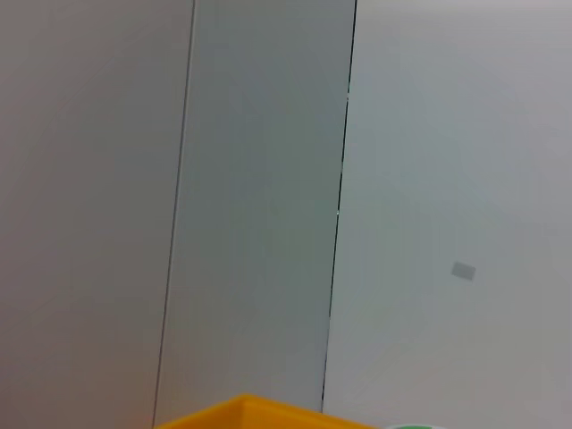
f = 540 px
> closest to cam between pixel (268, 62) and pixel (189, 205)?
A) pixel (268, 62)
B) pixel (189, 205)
B)
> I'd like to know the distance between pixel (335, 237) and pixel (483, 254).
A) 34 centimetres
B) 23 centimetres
B)
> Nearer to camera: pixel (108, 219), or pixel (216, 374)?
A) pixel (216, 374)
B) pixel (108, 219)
B)
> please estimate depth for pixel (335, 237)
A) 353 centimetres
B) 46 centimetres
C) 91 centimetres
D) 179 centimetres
C)
